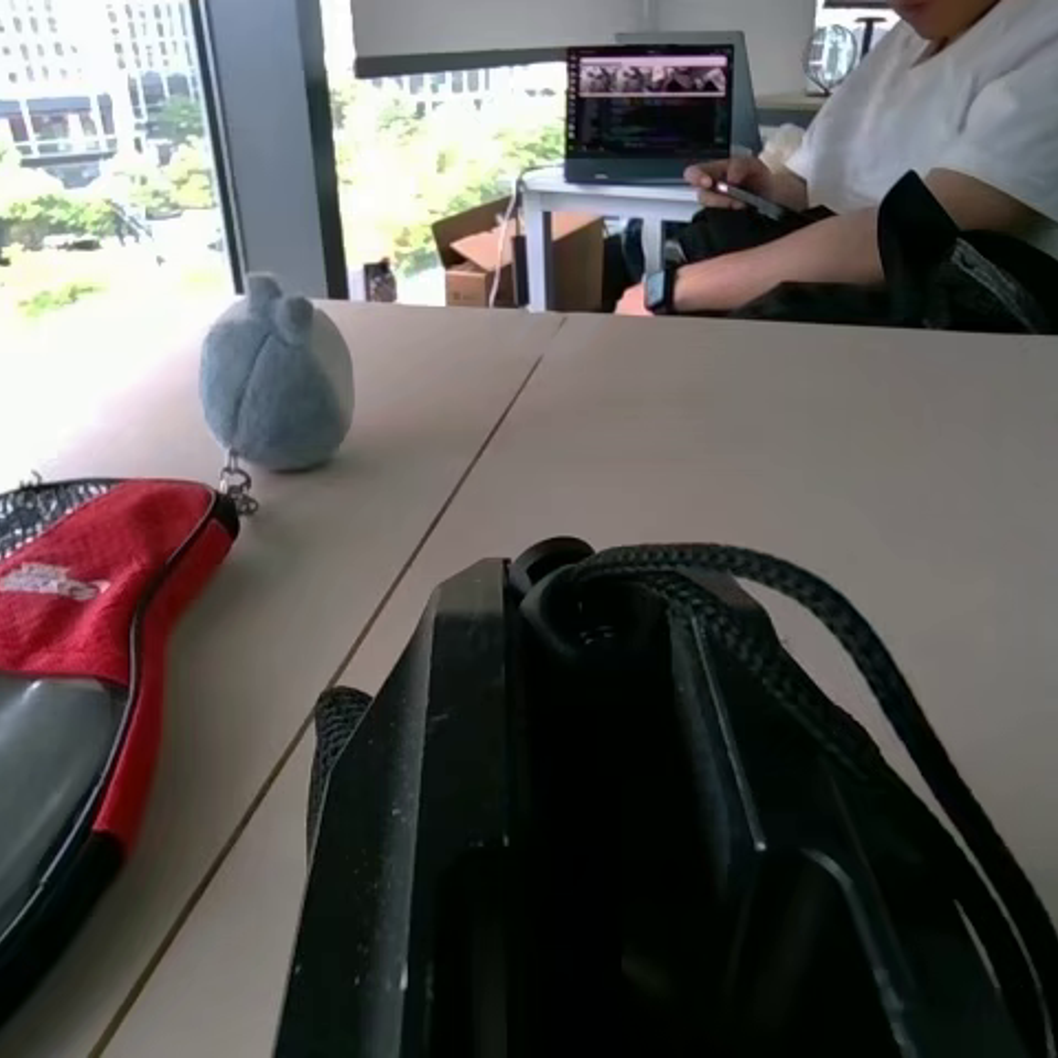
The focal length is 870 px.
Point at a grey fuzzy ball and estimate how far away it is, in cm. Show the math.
Position in the image: (276, 382)
Endpoints: (206, 337), (348, 426)
Span in pixels = sqrt((348 - 206)**2 + (426 - 337)**2) = 168 px
Real span ~ 7.0 cm
Distance = focal length * real span / span in pixels = 870 * 7.0 / 168 = 36.2 cm
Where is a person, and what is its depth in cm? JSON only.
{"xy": [988, 133], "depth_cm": 77.3}
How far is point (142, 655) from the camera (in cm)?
25.3
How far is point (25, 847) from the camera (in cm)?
19.7
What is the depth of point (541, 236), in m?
1.043
